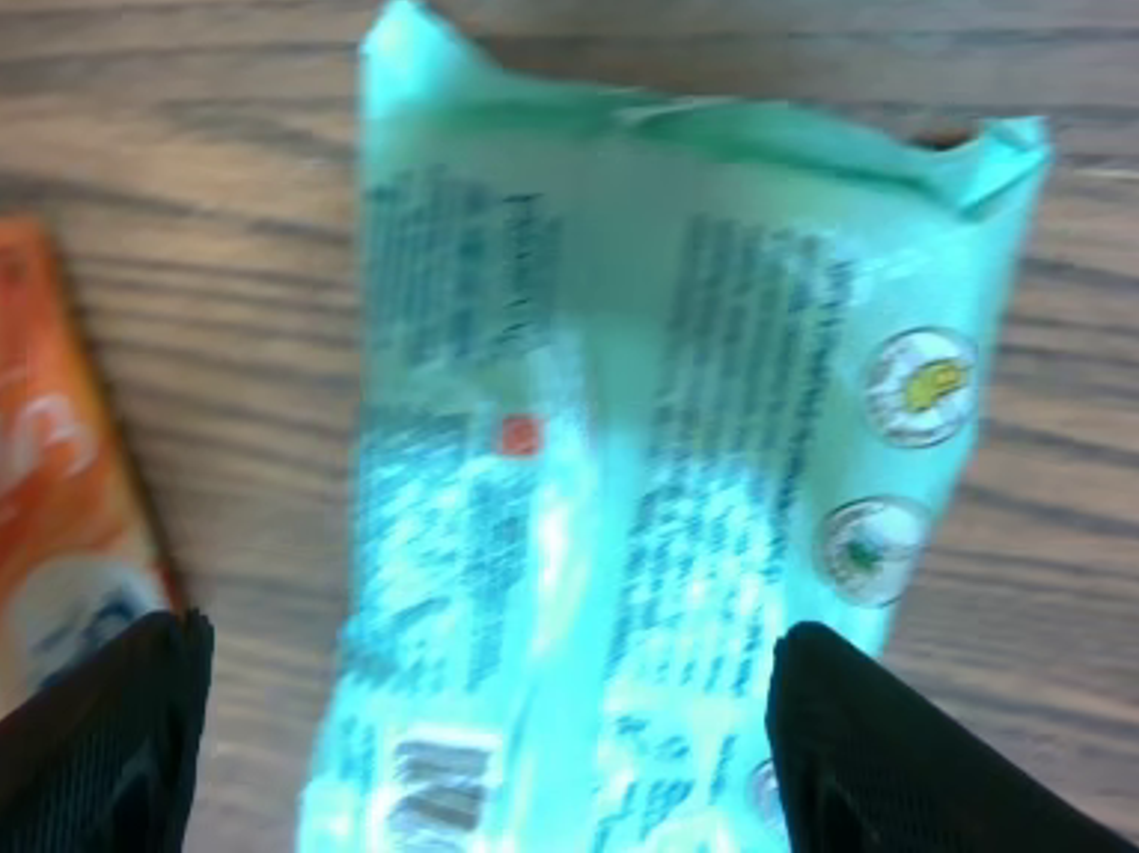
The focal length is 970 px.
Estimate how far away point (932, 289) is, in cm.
10.1
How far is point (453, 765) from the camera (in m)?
0.131
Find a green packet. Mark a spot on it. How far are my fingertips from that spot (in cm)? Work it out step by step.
Where the fingertips would meet: at (492, 667), depth ≈ 9.5 cm
Green packet: at (691, 277), depth ≈ 10.5 cm
Ahead = object depth - fingertip depth = 10.5 - 9.5 = 1.0 cm
Right of the fingertips ≈ 2.2 cm
Down from the fingertips ≈ -3.9 cm
Straight-line distance = √(ahead² + right² + down²) = √(1.0² + 2.2² + (-3.9)²) = 4.6 cm
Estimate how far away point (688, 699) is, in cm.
12.1
